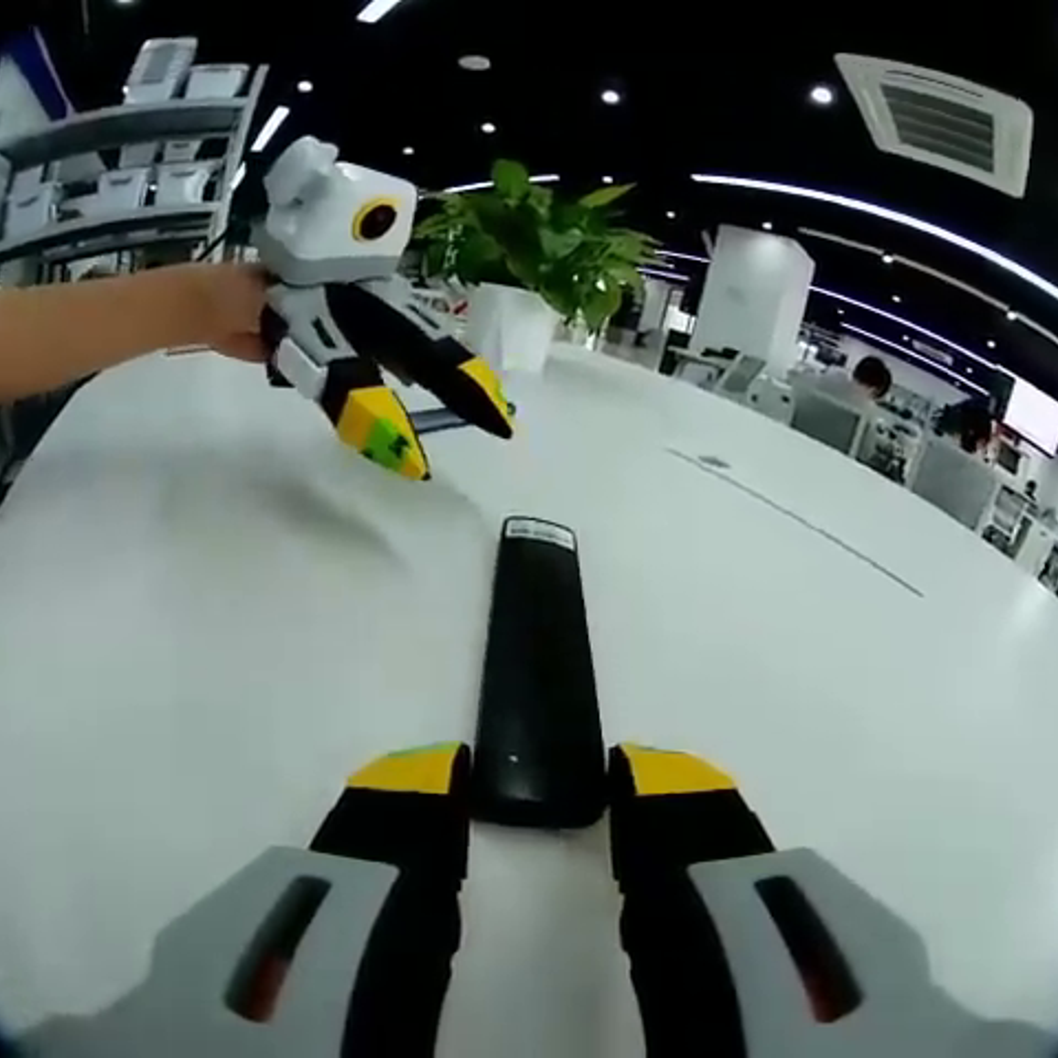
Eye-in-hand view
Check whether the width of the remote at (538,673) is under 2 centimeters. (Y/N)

N

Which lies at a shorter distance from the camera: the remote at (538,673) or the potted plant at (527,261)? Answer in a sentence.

Of the remote at (538,673) and the potted plant at (527,261), the shallower in depth is the remote.

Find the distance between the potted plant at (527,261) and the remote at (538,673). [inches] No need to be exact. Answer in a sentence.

distance from the potted plant at (527,261) to the remote at (538,673) is roughly 23 inches

